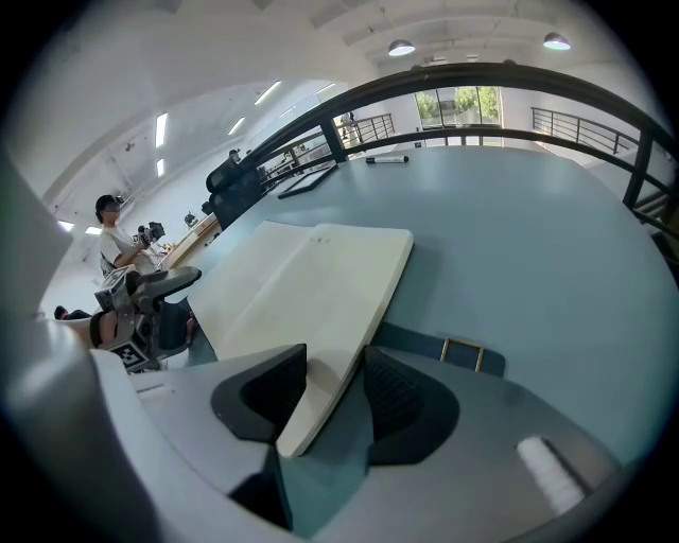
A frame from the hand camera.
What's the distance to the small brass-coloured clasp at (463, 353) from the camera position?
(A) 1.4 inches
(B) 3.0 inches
(B)

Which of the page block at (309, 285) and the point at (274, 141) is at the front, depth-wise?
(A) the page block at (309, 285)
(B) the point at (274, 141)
(A)

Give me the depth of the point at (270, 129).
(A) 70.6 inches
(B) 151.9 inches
(B)

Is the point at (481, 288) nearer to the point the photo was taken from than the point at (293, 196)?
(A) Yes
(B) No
(A)

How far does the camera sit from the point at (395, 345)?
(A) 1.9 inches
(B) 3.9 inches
(B)

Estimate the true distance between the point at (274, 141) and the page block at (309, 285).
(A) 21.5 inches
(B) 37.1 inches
(B)

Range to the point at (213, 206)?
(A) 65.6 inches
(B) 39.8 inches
(B)

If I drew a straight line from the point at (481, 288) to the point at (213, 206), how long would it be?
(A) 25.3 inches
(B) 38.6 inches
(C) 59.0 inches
(C)

